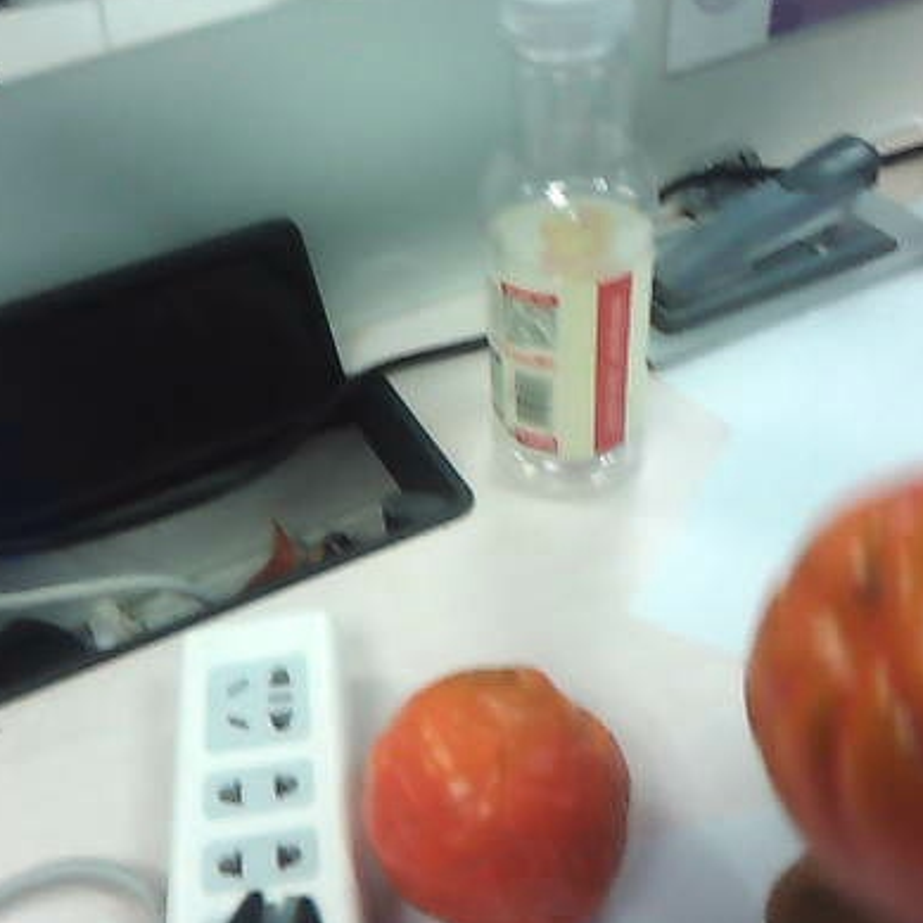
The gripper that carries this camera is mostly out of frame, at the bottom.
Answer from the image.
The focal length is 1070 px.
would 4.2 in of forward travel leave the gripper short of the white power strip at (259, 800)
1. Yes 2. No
1. Yes
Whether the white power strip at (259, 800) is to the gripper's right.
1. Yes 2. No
2. No
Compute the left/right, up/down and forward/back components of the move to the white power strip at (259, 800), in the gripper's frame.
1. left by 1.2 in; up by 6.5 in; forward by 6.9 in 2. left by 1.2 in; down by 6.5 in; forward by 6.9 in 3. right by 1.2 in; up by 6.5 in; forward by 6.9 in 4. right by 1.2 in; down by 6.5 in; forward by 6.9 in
2. left by 1.2 in; down by 6.5 in; forward by 6.9 in
